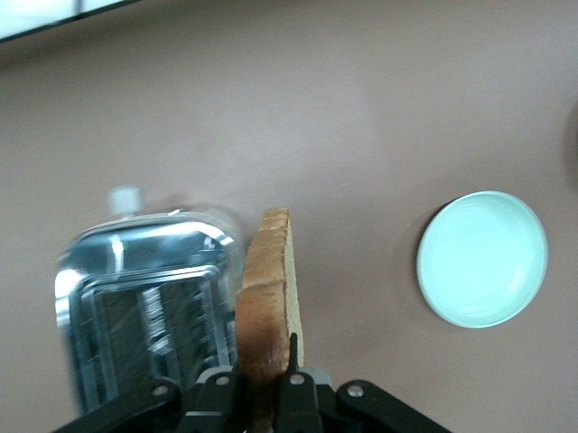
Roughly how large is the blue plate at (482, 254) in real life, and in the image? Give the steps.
True span ≈ 20.1 cm
Edge pixels: (482, 191), (482, 327)
Apparent span = 327 - 191 = 136 px
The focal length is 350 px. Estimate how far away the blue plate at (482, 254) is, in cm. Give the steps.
Distance = focal length * true span / apparent span = 350 * 20.1 / 136 = 51.7 cm
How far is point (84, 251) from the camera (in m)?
0.31
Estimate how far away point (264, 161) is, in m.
0.48
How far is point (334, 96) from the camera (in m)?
0.48
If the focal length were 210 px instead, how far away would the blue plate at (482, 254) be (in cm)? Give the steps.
Distance = focal length * true span / apparent span = 210 * 20.1 / 136 = 31.0 cm
